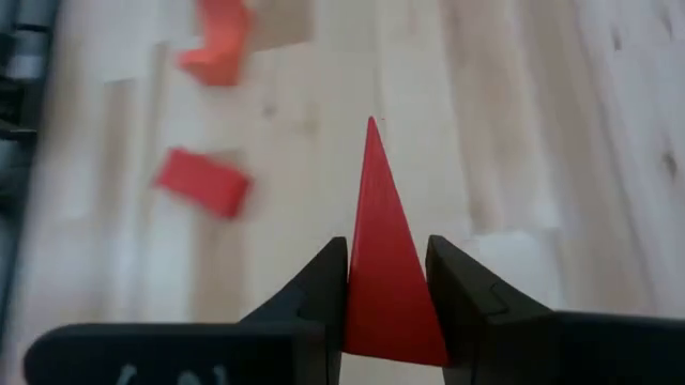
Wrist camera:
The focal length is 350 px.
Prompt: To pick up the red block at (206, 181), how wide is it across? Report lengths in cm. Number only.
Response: 2.8

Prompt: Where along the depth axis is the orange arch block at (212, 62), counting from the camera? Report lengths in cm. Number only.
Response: 22.3

